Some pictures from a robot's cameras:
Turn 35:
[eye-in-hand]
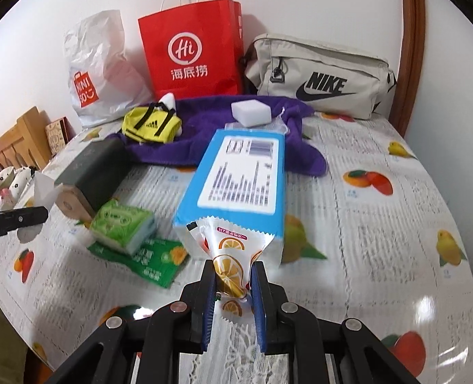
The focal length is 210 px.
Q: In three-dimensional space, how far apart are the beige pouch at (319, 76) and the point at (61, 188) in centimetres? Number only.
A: 50.9
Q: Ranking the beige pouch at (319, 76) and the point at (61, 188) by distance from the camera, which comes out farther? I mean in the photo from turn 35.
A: beige pouch at (319, 76)
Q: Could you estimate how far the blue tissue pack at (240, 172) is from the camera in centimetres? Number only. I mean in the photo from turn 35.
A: 19.9
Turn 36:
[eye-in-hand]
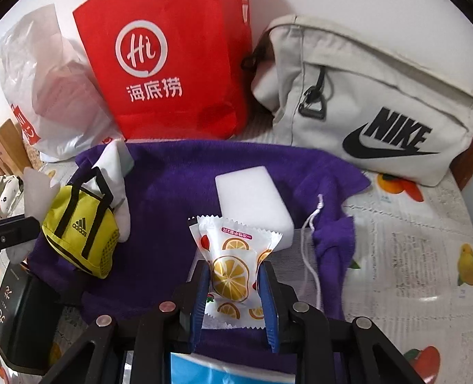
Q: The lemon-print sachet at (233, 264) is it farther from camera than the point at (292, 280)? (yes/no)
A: No
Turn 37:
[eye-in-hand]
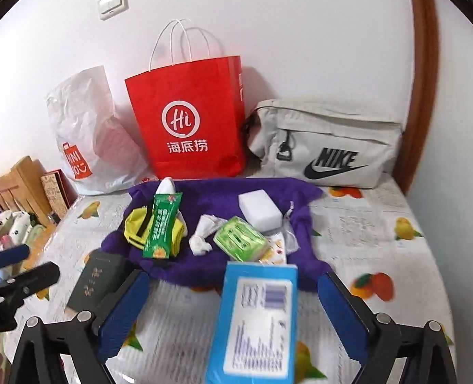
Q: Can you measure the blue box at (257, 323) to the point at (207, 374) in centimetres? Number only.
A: 7.7
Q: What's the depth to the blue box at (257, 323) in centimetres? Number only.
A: 19.0
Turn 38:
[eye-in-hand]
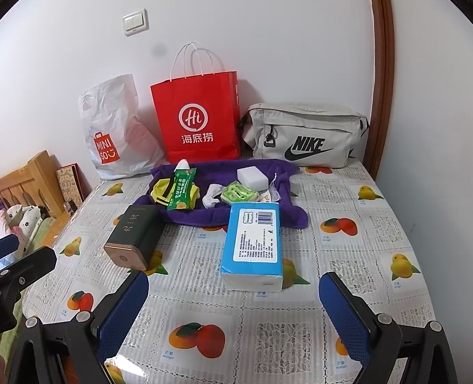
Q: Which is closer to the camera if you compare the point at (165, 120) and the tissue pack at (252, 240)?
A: tissue pack at (252, 240)
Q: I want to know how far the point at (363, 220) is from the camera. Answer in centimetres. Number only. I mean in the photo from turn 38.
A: 41.0
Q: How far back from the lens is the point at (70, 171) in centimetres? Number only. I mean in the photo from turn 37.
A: 44.1
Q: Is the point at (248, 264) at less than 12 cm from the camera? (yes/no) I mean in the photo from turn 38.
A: No
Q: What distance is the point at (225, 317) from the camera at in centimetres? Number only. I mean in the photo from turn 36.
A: 11.1
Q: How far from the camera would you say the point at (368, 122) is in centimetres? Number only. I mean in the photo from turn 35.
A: 43.3
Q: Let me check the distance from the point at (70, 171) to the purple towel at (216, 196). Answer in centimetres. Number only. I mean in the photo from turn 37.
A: 41.0
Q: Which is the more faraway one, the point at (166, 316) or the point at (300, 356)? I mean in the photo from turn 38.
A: point at (166, 316)
